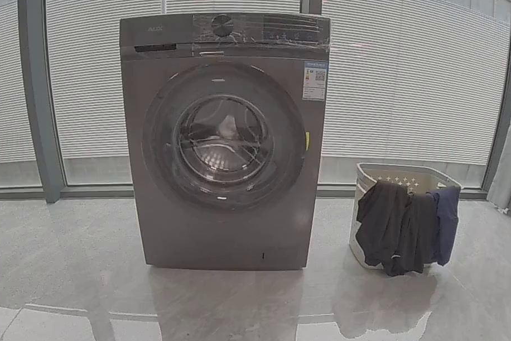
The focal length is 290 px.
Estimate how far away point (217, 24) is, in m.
0.688
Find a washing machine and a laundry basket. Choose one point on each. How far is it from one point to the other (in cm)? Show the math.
Washing machine: pixel (222, 92), depth: about 77.5 cm
Laundry basket: pixel (419, 179), depth: about 113.1 cm
Offset in the image plane: about 84.0 cm
Depth offset = 113.1 - 77.5 = 35.6 cm
Total distance = sqrt(offset in the image plane^2 + depth offset^2) = sqrt(84.0^2 + 35.6^2) = 91.2 cm
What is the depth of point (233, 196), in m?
0.904
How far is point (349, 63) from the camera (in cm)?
144.8
